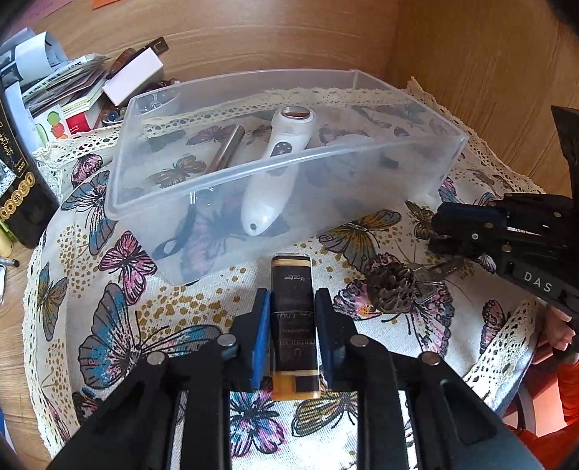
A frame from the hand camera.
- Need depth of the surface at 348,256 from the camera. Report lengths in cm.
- 15.5 cm
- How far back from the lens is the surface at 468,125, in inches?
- 11.0 in
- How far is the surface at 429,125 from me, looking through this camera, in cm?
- 18.1 cm
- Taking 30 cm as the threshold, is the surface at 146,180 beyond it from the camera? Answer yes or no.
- No
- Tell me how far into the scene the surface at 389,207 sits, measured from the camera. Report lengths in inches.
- 7.5 in
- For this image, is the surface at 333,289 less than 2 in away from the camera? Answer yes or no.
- No
